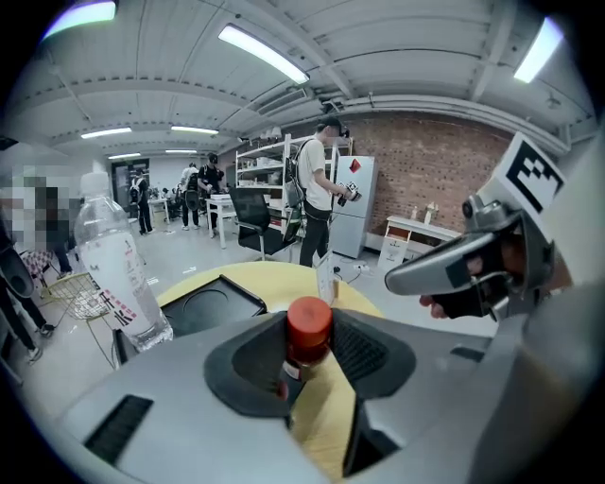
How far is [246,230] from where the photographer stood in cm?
288.0

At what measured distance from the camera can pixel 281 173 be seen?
223.50 inches

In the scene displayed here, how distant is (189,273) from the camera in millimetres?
3100

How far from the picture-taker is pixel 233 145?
29.730 feet

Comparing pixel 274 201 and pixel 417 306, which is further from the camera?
pixel 274 201

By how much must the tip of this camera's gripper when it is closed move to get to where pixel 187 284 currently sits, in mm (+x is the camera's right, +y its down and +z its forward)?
(-688, 203, 556)

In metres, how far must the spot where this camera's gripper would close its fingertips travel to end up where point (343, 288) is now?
0.759

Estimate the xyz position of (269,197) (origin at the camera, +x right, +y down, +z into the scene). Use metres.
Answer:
(-1.721, -1.979, 6.480)

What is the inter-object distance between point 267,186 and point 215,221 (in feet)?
9.097

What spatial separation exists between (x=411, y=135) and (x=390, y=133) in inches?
27.41

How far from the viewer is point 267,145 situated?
19.491 ft

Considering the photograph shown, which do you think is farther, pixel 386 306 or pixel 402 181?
pixel 402 181

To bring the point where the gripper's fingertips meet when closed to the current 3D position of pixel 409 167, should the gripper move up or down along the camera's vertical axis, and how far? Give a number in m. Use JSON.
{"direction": "up", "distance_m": 2.361}

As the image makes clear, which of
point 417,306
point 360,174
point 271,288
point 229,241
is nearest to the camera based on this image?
point 271,288

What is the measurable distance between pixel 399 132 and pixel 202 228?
923.3 cm

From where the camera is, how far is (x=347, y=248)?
4.761 meters

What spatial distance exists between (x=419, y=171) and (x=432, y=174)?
1.423 ft

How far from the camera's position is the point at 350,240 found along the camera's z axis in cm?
462.2

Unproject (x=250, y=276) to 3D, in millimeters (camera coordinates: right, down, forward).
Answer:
(-340, 224, 818)

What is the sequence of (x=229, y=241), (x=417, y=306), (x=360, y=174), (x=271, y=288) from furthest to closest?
(x=229, y=241) → (x=360, y=174) → (x=417, y=306) → (x=271, y=288)

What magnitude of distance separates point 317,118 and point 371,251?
19.475 feet

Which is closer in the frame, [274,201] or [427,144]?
[427,144]

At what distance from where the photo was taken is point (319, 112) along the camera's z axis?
4758mm

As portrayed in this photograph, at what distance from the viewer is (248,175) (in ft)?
25.541

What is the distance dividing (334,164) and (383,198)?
2096mm

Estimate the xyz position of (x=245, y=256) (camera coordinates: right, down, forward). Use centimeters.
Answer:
(-184.4, 52.4, 411.6)

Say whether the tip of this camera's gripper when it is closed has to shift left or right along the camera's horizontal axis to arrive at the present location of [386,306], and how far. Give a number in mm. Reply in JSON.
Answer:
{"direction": "right", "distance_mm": 1748}
